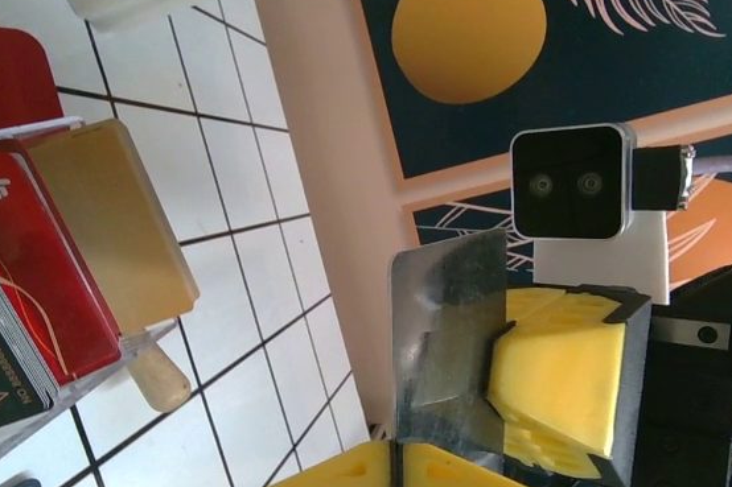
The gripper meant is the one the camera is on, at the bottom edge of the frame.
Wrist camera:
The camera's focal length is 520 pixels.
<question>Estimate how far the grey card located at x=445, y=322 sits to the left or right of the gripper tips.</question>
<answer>Something like 1.0cm to the right.</answer>
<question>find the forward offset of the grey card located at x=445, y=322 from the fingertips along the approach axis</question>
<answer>Around 2.7cm to go.</answer>
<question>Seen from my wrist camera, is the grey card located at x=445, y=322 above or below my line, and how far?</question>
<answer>That's 1.5cm up, gripper frame.</answer>
